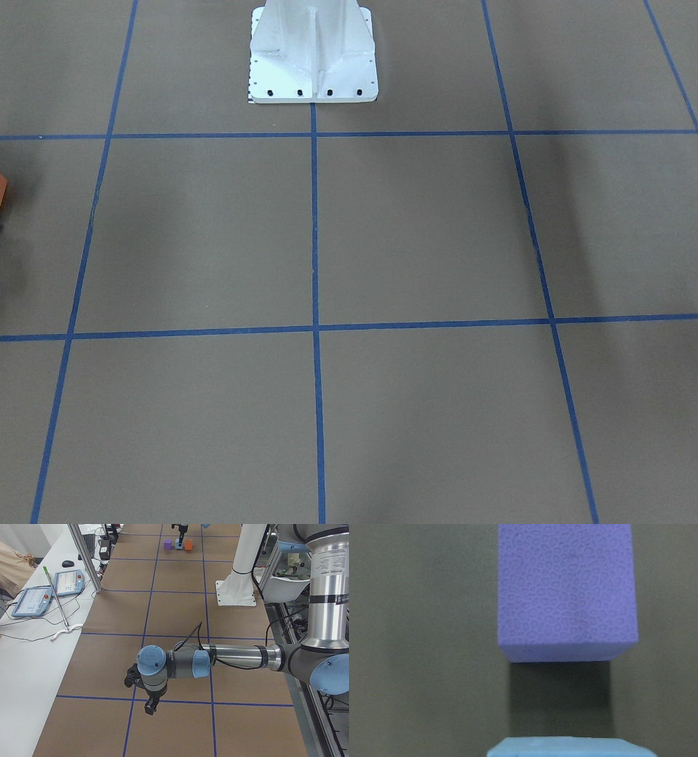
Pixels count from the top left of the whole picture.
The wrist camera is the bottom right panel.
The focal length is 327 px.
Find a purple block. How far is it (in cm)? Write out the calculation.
Position in the image: (567, 588)
Edges: (498, 589), (635, 587)
Apparent span = √((635 − 498)² + (589 − 587)²) = 137 px
True span ≈ 6.0 cm
Depth = focal length × true span / apparent span = 327 × 6.0 / 137 = 14.3 cm
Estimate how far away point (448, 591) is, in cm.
20.5
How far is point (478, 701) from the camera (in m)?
0.195
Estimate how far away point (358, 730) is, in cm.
19.2
